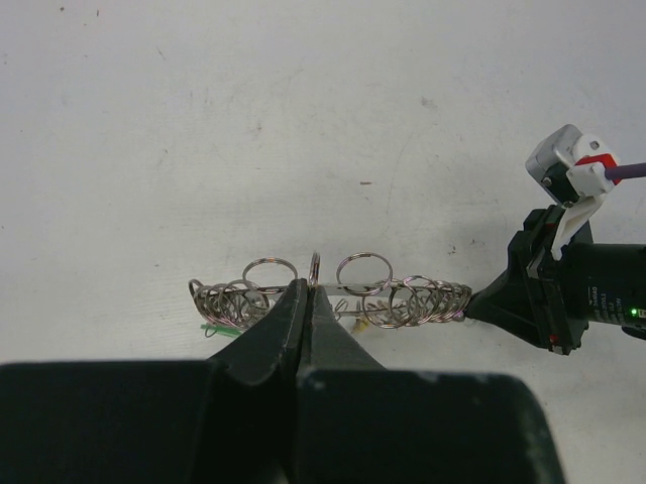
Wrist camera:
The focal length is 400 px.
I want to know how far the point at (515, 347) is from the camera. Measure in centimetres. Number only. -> 38.7
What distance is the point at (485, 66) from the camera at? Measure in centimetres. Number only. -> 47.9
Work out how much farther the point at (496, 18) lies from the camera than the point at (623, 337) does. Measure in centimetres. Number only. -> 9.7
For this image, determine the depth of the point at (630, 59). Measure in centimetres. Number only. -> 51.7
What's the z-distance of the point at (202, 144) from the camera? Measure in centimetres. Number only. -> 40.0
